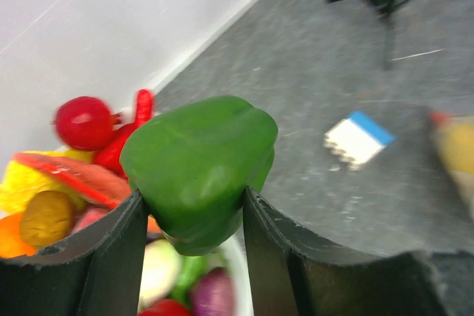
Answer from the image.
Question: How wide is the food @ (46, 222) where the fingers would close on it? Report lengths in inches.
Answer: 2.0 inches

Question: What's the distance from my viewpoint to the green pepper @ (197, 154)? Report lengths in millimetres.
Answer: 124 millimetres

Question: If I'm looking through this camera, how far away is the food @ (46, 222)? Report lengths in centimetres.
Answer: 30.8 centimetres

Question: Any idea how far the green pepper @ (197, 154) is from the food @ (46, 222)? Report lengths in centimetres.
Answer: 25.8 centimetres

